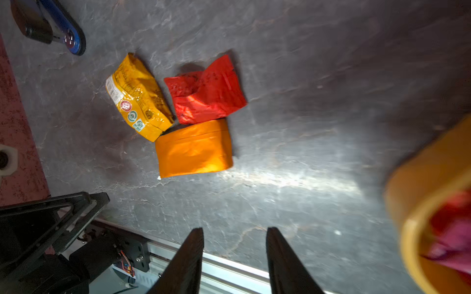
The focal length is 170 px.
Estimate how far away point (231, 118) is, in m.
0.201
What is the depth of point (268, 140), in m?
0.189
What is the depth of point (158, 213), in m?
0.290
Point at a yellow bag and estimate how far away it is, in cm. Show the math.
Location: (133, 89)
Opposite edges: (119, 111), (158, 86)
Span in pixels = √((158 - 119)² + (111 - 86)²) = 46 px
True span ≈ 6.4 cm
Depth = focal length × true span / span in pixels = 170 × 6.4 / 46 = 23.7 cm
